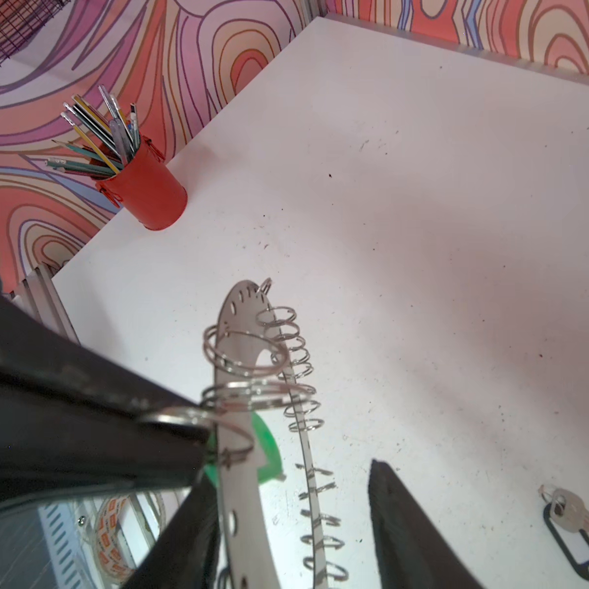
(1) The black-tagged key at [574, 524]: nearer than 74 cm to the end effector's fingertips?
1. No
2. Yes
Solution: 2. Yes
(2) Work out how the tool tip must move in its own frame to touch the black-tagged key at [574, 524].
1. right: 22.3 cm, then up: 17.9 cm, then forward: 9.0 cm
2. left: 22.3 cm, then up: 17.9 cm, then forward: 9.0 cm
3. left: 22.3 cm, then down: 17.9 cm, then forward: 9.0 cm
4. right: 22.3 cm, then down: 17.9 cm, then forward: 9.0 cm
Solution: 4. right: 22.3 cm, then down: 17.9 cm, then forward: 9.0 cm
